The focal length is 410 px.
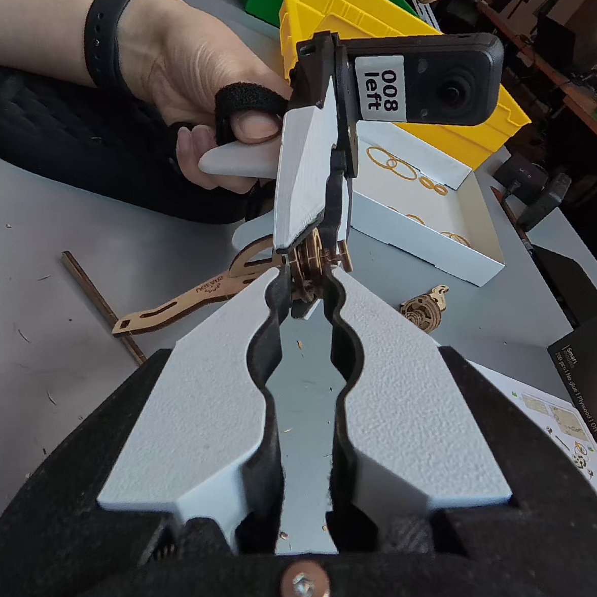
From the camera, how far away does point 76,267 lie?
22.0 cm

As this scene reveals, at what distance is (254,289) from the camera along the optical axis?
0.390ft

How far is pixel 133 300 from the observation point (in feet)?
0.762

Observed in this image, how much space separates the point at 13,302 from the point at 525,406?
0.347 metres

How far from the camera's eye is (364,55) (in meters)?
0.236

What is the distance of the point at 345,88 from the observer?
0.215 metres

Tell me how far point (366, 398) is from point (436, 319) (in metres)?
0.237

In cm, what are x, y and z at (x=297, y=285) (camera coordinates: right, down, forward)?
(0.0, -0.5, 15.0)

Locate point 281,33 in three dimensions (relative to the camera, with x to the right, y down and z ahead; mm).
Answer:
(-20, -322, 501)

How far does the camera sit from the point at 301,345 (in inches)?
10.34

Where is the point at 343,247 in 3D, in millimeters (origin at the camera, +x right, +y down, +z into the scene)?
(17, -20, 156)

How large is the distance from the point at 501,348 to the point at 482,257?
8.5 cm

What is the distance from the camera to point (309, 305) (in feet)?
0.551

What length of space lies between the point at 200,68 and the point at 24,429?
192 mm

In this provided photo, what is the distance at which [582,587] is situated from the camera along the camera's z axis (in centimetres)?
5.2

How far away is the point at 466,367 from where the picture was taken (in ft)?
0.288
